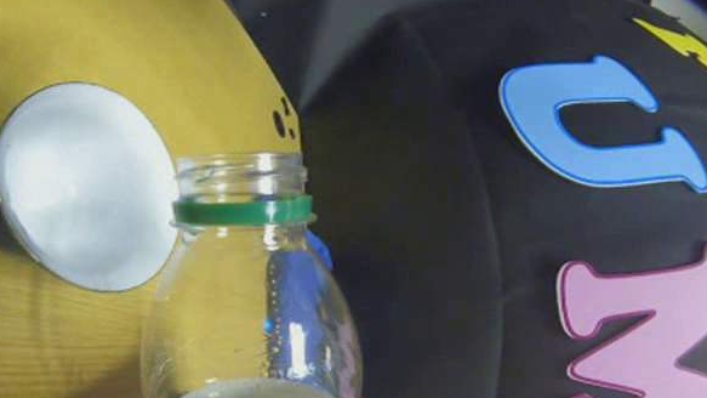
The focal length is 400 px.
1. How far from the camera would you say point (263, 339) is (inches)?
3.3 in or so.
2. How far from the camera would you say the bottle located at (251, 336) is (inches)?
3.2 in or so.
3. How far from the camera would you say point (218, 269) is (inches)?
3.3 in or so.
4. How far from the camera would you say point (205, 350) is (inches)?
3.1 in or so.
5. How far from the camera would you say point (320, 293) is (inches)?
3.7 in or so.
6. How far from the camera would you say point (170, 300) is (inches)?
3.3 in or so.
